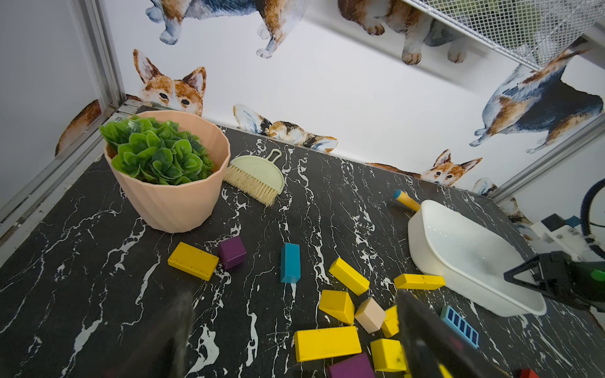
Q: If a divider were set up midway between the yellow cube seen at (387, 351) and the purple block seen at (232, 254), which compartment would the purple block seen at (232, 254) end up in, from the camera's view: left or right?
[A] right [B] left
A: B
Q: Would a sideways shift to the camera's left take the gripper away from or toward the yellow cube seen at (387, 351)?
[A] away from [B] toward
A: A
